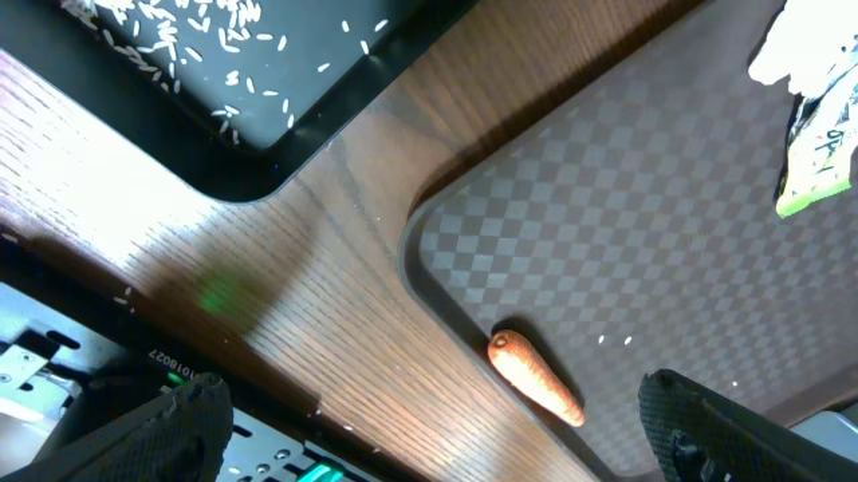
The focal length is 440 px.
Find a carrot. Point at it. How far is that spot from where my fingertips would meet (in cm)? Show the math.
Where the fingertips would meet: pixel (427, 396), depth ~ 9.5 cm
Carrot: pixel (519, 363), depth ~ 28.7 cm
Ahead = object depth - fingertip depth = 28.7 - 9.5 = 19.2 cm
Right of the fingertips ~ 5.9 cm
Down from the fingertips ~ 4.6 cm
Total distance = sqrt(ahead**2 + right**2 + down**2) = sqrt(19.2**2 + 5.9**2 + 4.6**2) = 20.6 cm
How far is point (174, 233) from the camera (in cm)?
23.0
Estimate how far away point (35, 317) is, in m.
0.209
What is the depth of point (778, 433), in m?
0.066
